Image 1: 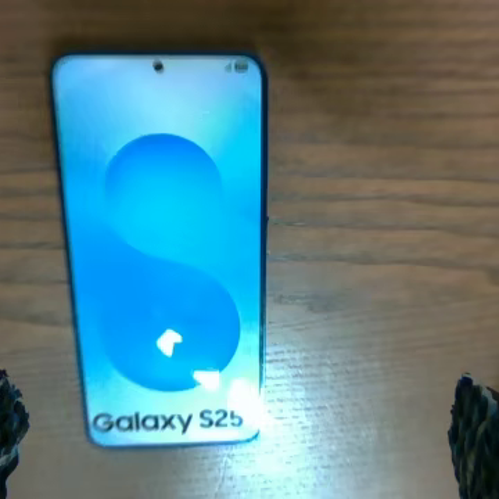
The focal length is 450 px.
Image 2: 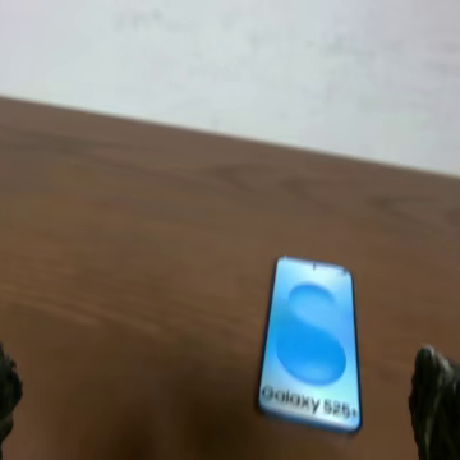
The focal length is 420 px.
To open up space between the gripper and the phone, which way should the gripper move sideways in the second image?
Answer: left
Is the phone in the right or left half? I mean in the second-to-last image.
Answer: left
